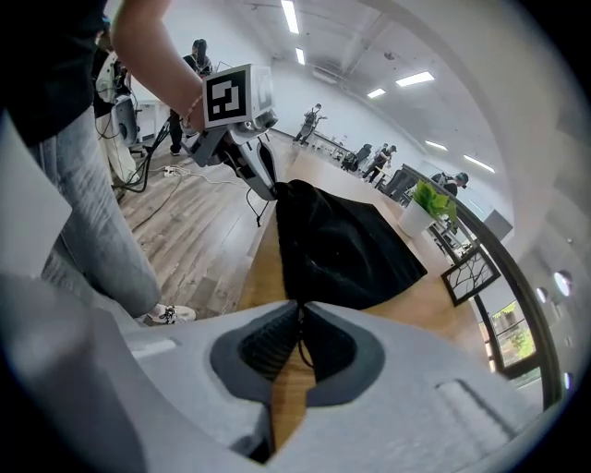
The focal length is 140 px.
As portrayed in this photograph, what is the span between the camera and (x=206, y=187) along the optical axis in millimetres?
1320

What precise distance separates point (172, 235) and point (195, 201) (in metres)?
0.431

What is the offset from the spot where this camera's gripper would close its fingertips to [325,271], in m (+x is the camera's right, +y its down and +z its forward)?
(0.036, -0.011, 0.039)

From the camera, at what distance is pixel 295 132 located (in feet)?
15.325

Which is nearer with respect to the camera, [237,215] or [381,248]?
[381,248]

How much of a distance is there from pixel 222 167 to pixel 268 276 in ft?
6.934

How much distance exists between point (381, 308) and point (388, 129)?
6.067m

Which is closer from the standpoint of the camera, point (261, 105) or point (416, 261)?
point (261, 105)

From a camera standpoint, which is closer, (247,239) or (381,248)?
(381,248)

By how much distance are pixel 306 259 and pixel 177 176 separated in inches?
73.16

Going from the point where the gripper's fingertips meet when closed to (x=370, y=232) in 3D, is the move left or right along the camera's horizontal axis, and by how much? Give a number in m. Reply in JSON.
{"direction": "right", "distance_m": 0.145}

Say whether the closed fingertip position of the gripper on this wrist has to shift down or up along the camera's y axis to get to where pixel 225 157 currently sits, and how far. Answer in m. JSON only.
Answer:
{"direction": "up", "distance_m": 0.166}

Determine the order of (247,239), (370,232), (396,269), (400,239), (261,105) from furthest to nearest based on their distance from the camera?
(247,239), (400,239), (370,232), (396,269), (261,105)

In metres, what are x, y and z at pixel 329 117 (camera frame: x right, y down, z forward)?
(1.112, -4.133, 4.148)

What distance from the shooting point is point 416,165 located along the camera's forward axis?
4.050 metres

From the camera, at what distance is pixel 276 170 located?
0.773 feet

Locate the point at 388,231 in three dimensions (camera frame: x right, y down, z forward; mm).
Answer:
(218, -2, 304)

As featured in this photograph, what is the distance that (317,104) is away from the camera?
3.932 meters

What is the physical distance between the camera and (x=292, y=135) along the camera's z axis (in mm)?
4729

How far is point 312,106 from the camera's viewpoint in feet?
13.149

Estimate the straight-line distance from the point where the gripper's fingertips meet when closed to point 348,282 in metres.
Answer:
0.071

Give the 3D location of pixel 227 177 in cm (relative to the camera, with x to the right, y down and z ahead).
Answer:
(-89.6, -69.0, 159.3)

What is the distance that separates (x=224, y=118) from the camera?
0.407ft

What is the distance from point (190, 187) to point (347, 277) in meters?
1.674

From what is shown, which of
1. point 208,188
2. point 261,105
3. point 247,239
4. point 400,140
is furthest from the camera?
point 400,140

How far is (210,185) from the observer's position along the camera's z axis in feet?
4.509

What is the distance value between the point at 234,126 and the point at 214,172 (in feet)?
6.099
